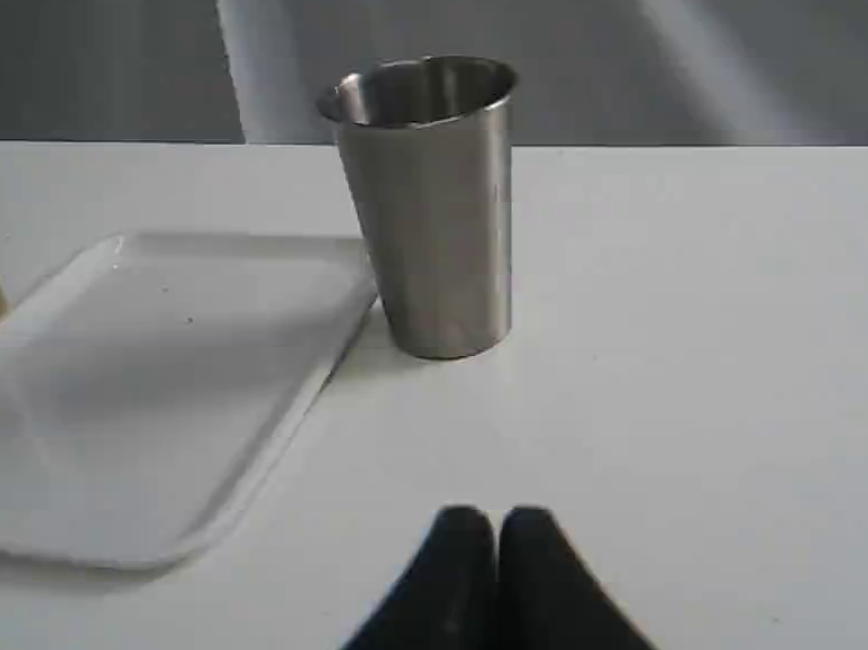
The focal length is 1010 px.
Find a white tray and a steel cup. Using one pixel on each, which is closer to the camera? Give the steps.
White tray: pixel (89, 392), depth ≈ 48.4 cm
Steel cup: pixel (428, 206), depth ≈ 43.8 cm
Compare the depths: 43.8 < 48.4
Closer: steel cup
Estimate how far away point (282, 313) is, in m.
0.539
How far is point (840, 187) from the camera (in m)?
0.632
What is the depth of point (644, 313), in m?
0.516
